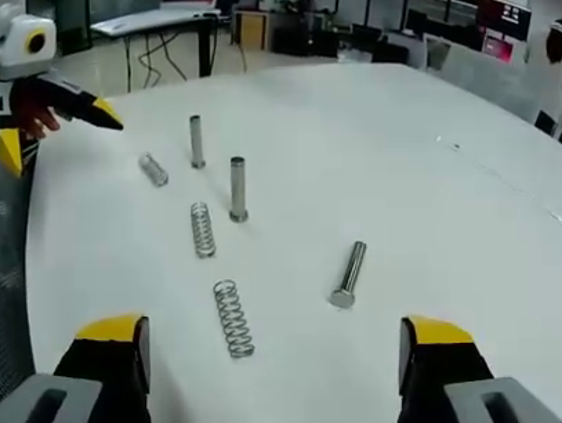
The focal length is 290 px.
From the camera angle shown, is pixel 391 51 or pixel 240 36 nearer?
pixel 391 51

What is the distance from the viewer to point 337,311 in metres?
0.191

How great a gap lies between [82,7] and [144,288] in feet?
19.179

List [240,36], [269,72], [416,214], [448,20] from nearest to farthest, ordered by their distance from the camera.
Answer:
[416,214]
[269,72]
[448,20]
[240,36]

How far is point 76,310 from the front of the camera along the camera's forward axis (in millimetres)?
165

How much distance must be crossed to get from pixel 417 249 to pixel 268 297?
14.1cm

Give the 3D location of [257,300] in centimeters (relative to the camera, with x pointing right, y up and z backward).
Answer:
(-1.6, -6.1, -19.4)

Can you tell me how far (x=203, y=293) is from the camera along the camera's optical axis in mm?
194

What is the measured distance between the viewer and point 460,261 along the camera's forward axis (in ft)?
0.762

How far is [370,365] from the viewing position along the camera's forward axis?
6.32 inches

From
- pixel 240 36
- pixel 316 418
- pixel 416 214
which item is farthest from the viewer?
pixel 240 36

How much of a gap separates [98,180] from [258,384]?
273 mm

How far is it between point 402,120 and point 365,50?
4668 millimetres

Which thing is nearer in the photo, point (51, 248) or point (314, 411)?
point (314, 411)

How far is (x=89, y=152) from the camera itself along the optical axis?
33.1 centimetres

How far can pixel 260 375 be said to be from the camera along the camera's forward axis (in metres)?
0.153

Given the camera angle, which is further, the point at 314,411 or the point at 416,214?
the point at 416,214

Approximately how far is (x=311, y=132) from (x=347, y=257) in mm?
235

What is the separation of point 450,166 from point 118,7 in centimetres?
566.1

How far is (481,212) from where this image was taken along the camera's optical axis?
294 millimetres

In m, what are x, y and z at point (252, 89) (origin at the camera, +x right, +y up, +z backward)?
(-0.057, 0.247, -0.555)

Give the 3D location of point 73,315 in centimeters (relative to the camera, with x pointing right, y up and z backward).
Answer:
(-14.5, -7.7, -16.1)

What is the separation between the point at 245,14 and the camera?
14.279 feet
